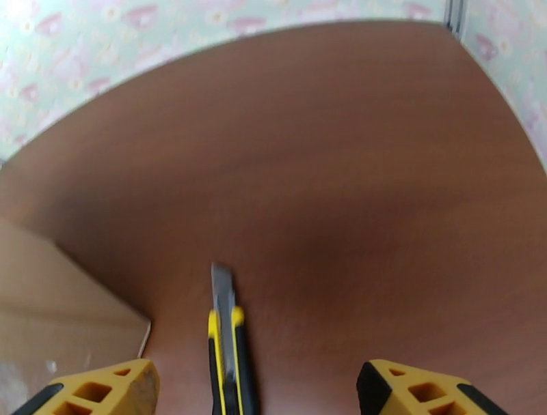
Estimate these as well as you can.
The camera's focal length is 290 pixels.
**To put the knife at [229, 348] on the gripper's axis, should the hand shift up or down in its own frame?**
down

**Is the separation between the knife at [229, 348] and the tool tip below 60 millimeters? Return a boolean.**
false

